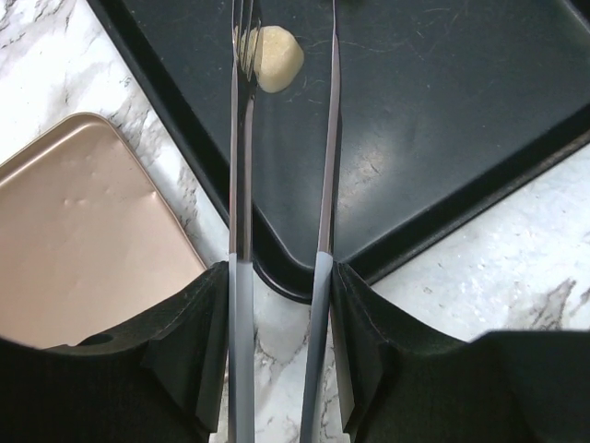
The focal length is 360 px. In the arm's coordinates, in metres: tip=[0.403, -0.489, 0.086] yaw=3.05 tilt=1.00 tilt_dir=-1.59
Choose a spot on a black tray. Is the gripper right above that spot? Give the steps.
Black tray: pixel (466, 94)
Going straight down, the gripper lands at: (294, 271)
Offset right in the image ≈ 0.096 m
Offset up in the image ≈ 0.100 m
Image right, in the arm's axes = (cos(yaw), sin(yaw)) = (cos(3.05), sin(3.05)) = (-0.996, 0.091)
Image up, in the arm's axes = (-sin(yaw), cos(yaw)) = (-0.091, -0.996)
Move = offset right × image right + offset up × image up = 0.096 × (-0.996, 0.091) + 0.100 × (-0.091, -0.996) = (-0.105, -0.091) m
Goal = tip + move = (0.403, -0.489) + (-0.105, -0.091) = (0.298, -0.580) m
Distance to move = √((-0.105)² + (-0.091)²) = 0.139 m
Lined up (within 0.02 m)? 0.139 ≥ 0.02, so no
